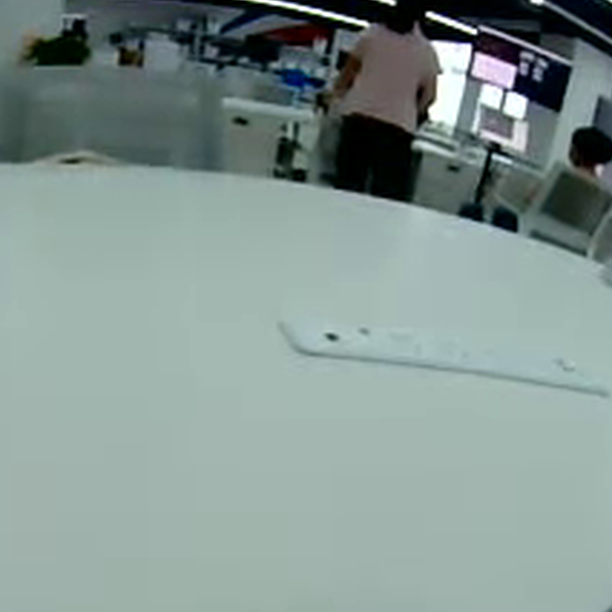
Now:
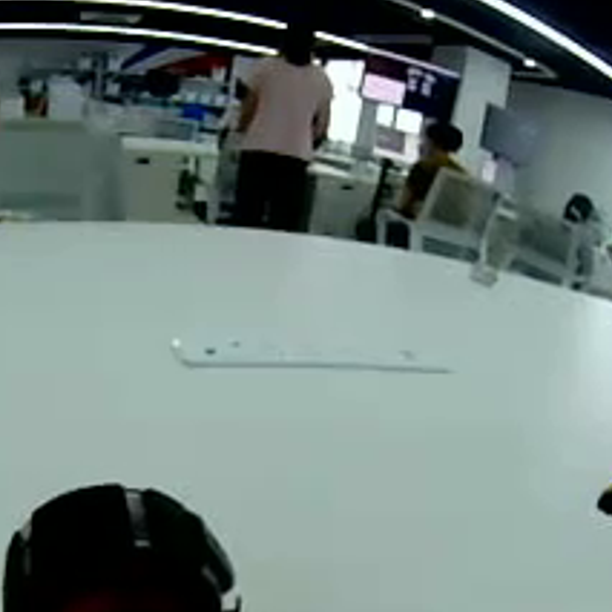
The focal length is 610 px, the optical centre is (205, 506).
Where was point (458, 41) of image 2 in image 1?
[566, 32]
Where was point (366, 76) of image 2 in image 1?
[475, 56]
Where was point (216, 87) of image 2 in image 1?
[317, 58]
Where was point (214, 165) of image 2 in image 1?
[314, 132]
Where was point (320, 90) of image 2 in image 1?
[425, 62]
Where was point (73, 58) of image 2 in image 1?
[171, 19]
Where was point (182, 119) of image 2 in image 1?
[282, 85]
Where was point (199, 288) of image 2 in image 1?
[311, 256]
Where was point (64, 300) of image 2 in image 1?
[142, 256]
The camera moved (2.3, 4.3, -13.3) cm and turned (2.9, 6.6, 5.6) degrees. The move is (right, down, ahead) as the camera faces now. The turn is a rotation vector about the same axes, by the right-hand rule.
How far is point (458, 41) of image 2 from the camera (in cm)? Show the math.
Same point in image 1: (566, 32)
Lens distortion: too large to triangulate
Depth ≈ 490.1 cm
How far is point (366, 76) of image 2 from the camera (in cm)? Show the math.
Same point in image 1: (475, 56)
Lens distortion: too large to triangulate
Depth ≈ 313.3 cm
